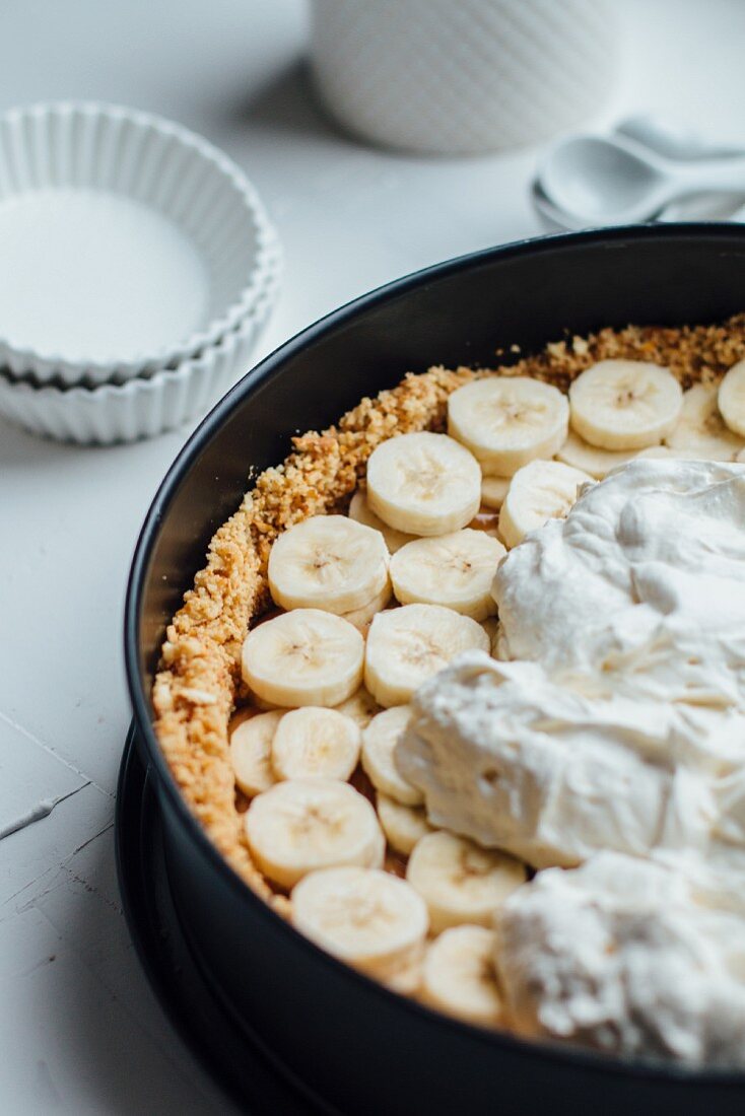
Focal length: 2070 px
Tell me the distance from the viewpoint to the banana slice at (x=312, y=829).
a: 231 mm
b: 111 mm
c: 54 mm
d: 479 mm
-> d
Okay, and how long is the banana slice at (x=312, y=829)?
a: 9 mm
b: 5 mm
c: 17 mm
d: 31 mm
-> d
